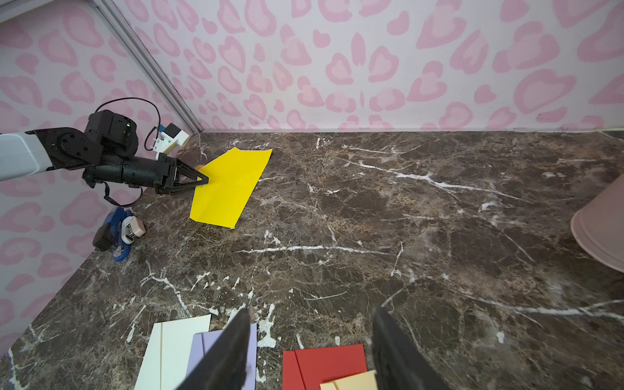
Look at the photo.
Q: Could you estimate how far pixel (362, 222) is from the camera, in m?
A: Maybe 0.387 meters.
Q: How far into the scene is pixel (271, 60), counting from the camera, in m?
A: Estimated at 0.505 meters.
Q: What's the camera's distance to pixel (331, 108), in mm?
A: Somewhere near 547 millimeters.
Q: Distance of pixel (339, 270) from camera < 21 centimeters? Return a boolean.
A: False
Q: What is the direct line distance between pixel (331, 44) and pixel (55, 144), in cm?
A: My estimate is 49.1 centimeters.
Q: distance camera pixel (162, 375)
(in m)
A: Maybe 0.329 meters.
